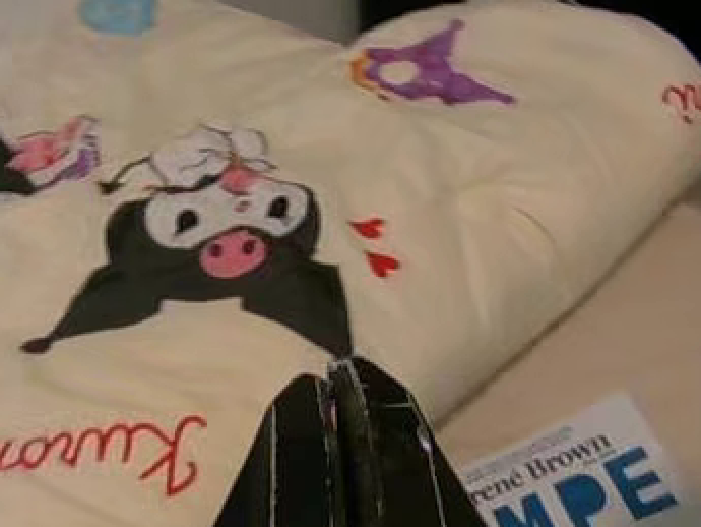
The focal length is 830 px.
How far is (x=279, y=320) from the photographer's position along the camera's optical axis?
0.524 m

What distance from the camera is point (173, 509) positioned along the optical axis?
1.454 feet

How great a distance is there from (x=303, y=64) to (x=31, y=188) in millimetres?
291

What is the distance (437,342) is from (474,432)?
0.079 m

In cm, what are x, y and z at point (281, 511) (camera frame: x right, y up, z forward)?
(-0.7, -2.4, 7.9)

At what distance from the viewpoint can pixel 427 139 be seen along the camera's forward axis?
64.7cm

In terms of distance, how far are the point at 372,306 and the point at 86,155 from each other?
0.390 metres

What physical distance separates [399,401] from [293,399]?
0.012m

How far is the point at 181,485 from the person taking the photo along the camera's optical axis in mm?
450

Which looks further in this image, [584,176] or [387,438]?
[584,176]

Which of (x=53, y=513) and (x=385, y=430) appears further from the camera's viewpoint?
(x=53, y=513)

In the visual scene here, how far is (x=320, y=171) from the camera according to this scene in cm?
62.1

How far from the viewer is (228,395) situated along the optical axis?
48.6 cm

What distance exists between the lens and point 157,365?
50.1cm

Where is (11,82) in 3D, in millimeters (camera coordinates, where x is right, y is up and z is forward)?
(-359, 191, 874)

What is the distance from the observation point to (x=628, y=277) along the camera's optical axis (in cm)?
68.8

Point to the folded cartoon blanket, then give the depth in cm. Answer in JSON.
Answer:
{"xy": [169, 253], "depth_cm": 57.8}

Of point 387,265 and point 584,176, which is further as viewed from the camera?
point 584,176
